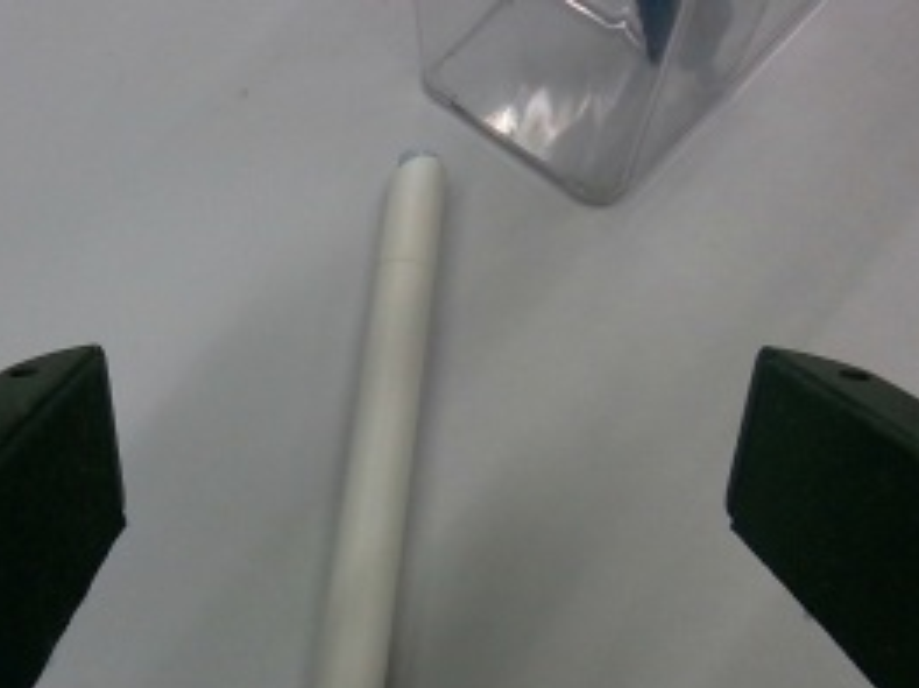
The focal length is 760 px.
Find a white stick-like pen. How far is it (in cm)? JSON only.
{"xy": [375, 483], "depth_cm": 15.1}
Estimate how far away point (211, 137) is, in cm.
19.4
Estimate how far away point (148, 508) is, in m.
0.169
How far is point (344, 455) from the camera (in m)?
0.165
